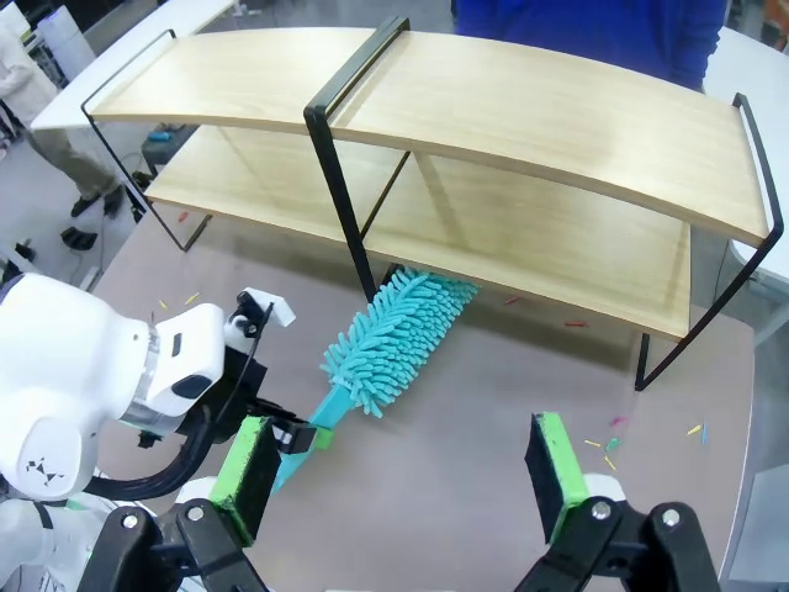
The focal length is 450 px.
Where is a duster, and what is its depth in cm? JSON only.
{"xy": [392, 337], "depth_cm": 50.5}
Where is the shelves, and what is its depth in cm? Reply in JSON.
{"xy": [518, 111], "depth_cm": 35.4}
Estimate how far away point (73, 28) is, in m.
2.823
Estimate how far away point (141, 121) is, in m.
0.460
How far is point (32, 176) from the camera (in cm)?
265.4
